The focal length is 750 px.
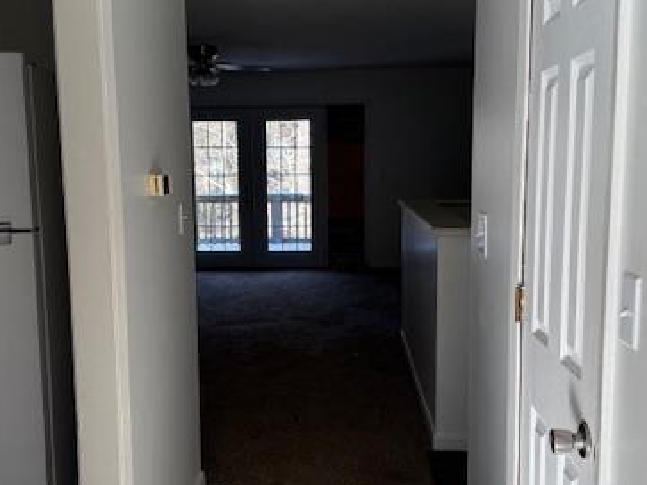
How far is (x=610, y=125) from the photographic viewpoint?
1262 millimetres

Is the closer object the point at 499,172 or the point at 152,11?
the point at 499,172

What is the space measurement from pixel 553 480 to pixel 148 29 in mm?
1858

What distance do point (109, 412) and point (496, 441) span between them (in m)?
1.13

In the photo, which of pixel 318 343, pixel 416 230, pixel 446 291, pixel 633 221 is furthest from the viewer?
pixel 318 343

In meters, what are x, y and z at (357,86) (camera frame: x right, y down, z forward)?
(0.42, -1.94, 9.47)

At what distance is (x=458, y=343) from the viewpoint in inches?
147

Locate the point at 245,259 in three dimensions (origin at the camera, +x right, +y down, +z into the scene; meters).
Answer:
(-1.03, 0.23, 9.80)

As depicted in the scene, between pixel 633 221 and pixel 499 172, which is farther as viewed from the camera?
pixel 499 172

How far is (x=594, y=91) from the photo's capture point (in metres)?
1.38

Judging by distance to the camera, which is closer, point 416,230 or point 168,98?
point 168,98

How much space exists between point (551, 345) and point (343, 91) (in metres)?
8.12

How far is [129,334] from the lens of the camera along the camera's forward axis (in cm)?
218

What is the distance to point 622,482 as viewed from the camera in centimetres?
120

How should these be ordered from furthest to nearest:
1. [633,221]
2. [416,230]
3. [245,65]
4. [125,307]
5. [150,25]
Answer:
[245,65] → [416,230] → [150,25] → [125,307] → [633,221]

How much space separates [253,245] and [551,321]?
8265 millimetres

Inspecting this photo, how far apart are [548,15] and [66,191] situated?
1.30 meters

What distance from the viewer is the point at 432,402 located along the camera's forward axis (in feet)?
12.9

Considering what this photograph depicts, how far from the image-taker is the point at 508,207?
2.02m

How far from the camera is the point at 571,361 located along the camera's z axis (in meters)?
1.50

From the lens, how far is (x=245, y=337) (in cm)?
618

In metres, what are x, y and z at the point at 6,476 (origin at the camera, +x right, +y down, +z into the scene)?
(-1.03, 0.76, 2.38)

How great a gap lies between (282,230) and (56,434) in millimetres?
7385
